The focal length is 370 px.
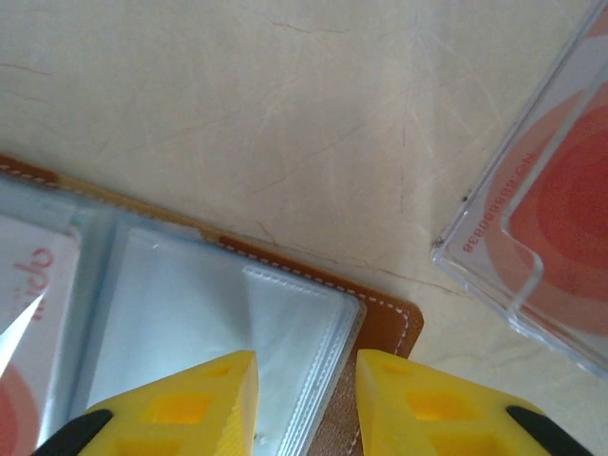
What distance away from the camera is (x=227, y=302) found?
0.324ft

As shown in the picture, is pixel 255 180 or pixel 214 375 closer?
pixel 214 375

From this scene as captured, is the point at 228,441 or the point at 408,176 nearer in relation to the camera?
the point at 228,441

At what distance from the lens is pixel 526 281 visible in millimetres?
75

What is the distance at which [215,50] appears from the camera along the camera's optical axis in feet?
0.296

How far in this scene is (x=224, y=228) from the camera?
0.328 ft

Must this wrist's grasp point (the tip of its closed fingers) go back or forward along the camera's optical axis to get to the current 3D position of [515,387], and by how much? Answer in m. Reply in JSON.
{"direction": "forward", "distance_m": 0.017}

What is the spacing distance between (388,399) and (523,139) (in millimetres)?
72

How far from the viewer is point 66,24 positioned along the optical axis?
89 mm

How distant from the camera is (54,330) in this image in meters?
0.090

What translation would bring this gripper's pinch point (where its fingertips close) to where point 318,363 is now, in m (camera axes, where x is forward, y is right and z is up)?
(0.011, 0.004, -0.002)

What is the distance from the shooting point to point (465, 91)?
0.092 meters

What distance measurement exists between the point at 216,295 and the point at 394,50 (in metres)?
0.076

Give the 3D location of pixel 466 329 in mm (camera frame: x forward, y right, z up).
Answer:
(106, 48, -29)

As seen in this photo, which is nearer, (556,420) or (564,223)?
(564,223)

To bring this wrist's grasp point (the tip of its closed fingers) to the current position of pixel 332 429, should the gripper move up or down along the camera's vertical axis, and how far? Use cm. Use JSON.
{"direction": "down", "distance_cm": 2.4}

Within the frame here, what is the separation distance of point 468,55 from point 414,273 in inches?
2.22

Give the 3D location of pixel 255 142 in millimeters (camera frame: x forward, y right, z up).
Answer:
(95, -11, 22)

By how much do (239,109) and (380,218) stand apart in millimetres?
46

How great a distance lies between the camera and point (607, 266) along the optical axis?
0.064m

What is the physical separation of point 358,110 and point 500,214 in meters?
0.042

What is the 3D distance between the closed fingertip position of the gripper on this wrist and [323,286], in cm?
2.2

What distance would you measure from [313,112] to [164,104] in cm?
3.7

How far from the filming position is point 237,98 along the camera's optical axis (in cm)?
9.3

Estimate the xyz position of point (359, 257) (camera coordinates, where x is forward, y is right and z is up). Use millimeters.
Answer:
(102, 16, -8)
